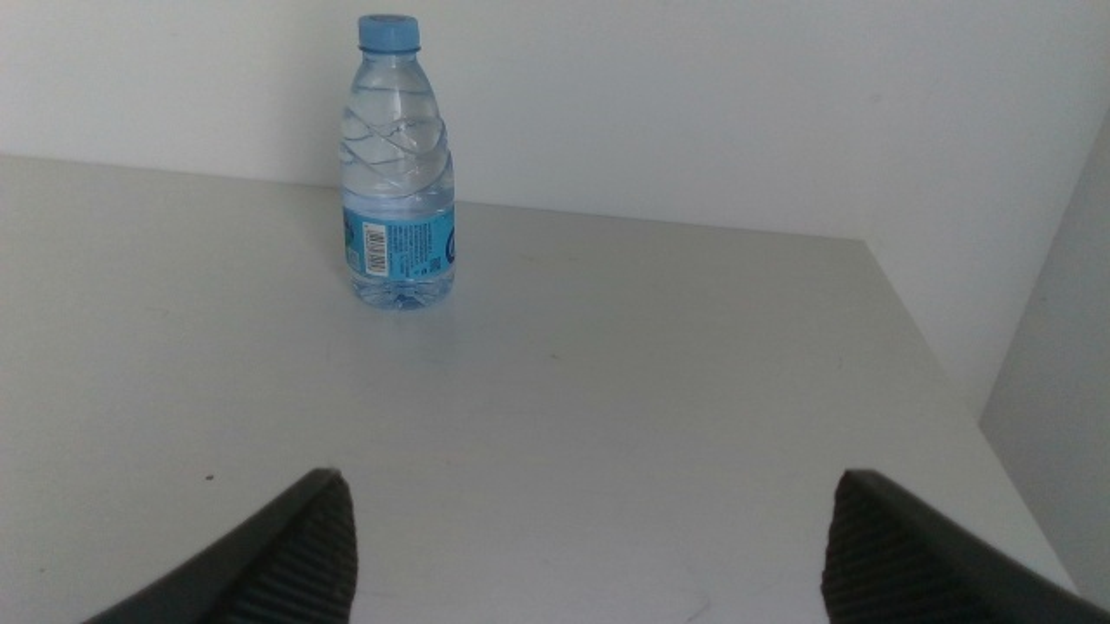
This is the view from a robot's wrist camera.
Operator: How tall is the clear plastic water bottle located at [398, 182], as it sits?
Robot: It stands 6.5 in high.
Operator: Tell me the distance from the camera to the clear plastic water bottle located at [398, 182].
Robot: It's about 17.9 in away.
